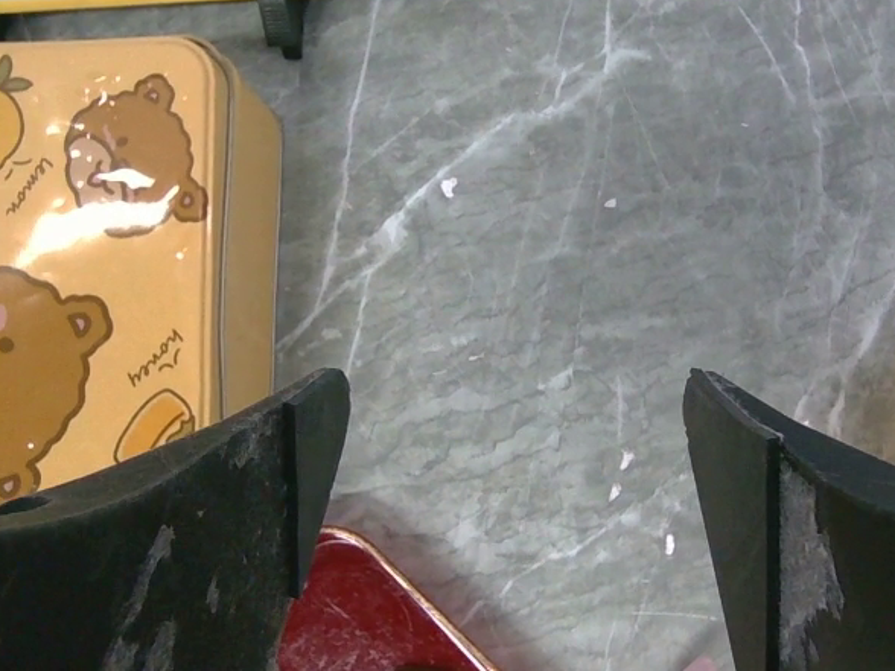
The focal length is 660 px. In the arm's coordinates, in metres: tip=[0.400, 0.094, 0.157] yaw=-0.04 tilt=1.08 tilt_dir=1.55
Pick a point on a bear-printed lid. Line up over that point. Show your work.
Bear-printed lid: at (55, 139)
Going straight down, the gripper lands at: (544, 415)
Offset right in the image ≈ -0.182 m
Offset up in the image ≈ 0.101 m
Image right, in the arm's axes = (cos(yaw), sin(yaw)) = (cos(-0.04), sin(-0.04)) = (0.999, -0.040)
Image up, in the arm's axes = (-sin(yaw), cos(yaw)) = (0.040, 0.999)
Move = offset right × image right + offset up × image up = -0.182 × (0.999, -0.040) + 0.101 × (0.040, 0.999) = (-0.178, 0.108) m
Goal = tip + move = (0.400, 0.094) + (-0.178, 0.108) = (0.222, 0.202) m
Length of the move = √((-0.178)² + 0.108²) = 0.208 m
Lined up already (within 0.02 m)? 0.208 ≥ 0.02, so no
